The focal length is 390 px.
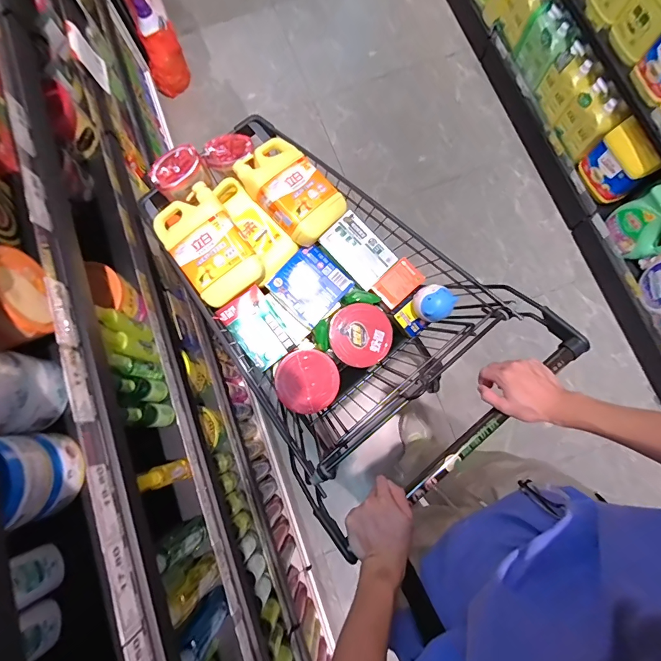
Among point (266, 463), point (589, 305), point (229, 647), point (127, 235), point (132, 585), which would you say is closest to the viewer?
point (132, 585)

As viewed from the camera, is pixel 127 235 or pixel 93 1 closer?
pixel 127 235

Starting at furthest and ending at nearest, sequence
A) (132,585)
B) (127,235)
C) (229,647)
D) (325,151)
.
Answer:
1. (325,151)
2. (127,235)
3. (229,647)
4. (132,585)

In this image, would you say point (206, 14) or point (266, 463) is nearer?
point (266, 463)

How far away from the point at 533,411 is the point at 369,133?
1.58 m

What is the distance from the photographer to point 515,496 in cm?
52.6

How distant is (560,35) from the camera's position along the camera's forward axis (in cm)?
136.3

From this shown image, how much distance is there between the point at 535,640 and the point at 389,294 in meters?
0.62

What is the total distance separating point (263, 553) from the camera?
3.045ft

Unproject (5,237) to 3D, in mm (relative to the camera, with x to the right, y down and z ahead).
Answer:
(-427, -123, 510)

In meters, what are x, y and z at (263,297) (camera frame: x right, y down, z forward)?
(-0.143, -0.070, 0.831)

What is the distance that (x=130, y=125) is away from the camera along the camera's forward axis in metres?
1.18

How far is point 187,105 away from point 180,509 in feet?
5.42

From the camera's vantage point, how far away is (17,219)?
1.794ft

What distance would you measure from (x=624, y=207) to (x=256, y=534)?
1.54 meters

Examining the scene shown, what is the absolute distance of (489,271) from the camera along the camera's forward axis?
1645 mm

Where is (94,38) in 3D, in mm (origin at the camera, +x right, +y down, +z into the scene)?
(-681, -843, 1119)

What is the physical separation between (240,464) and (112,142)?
82.6 cm

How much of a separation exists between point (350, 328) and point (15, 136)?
62.4 centimetres

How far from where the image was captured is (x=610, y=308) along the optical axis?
152.8 centimetres

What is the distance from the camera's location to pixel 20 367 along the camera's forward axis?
0.44 metres

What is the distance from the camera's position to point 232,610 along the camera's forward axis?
65.4 cm

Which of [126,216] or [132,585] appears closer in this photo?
[132,585]
